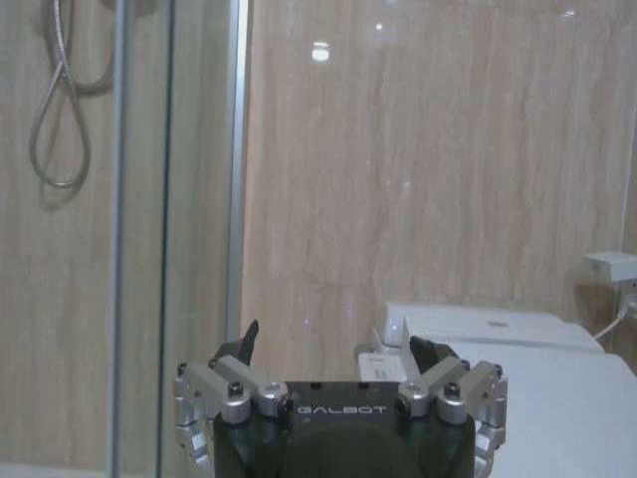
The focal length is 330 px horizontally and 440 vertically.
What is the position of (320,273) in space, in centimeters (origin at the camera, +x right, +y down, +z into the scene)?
(0.3, 6.0, 92.0)

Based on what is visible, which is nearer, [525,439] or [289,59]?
[525,439]

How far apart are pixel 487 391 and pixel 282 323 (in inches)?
31.44

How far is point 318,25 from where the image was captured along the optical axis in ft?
2.94

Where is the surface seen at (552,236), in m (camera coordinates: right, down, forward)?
(0.667, -0.018, 0.919)

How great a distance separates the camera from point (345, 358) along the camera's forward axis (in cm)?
91.9

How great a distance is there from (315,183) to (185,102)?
41.0 centimetres

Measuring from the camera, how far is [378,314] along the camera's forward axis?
3.024 feet

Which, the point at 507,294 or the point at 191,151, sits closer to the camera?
the point at 191,151

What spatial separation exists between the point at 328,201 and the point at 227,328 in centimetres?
39.1

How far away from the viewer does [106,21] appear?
907mm

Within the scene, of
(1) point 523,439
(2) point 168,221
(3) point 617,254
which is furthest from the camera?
(3) point 617,254

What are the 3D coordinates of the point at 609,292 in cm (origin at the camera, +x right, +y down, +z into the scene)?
(81.9, 10.0, 90.7)

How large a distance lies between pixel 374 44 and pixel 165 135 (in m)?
0.61

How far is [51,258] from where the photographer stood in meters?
0.93

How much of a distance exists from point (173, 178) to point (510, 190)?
2.851 feet

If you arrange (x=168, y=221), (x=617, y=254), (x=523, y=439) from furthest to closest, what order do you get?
(x=617, y=254) → (x=168, y=221) → (x=523, y=439)

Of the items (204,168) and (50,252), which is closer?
(204,168)

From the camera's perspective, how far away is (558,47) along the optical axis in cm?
88.9

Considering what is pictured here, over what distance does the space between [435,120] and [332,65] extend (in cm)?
31.0

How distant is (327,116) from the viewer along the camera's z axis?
35.81 inches

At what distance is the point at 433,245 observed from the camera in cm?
92.0

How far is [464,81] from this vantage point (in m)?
0.90
